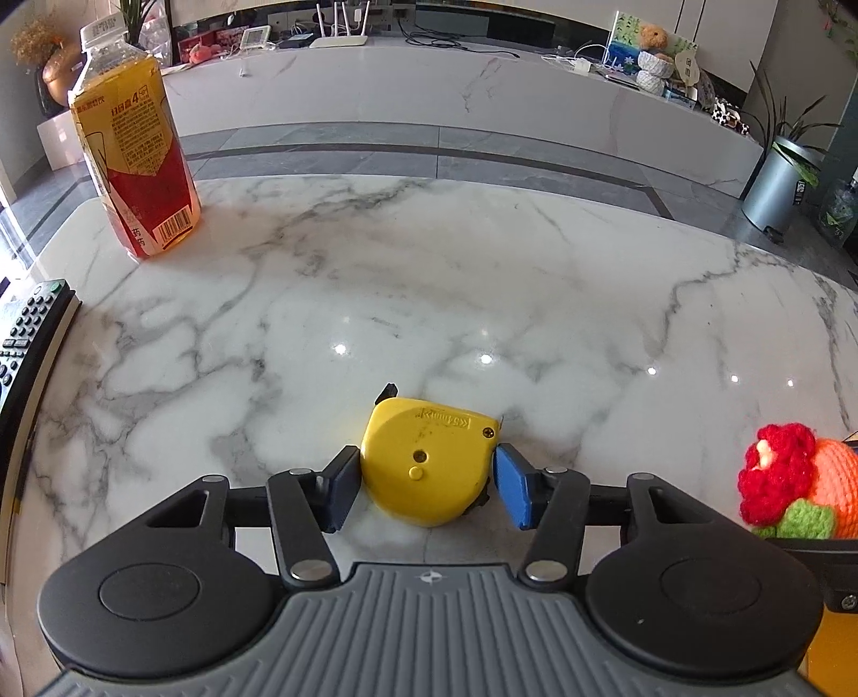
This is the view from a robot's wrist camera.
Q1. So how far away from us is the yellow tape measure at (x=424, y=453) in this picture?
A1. 144 millimeters.

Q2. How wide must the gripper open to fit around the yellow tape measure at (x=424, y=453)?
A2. 47 millimeters.

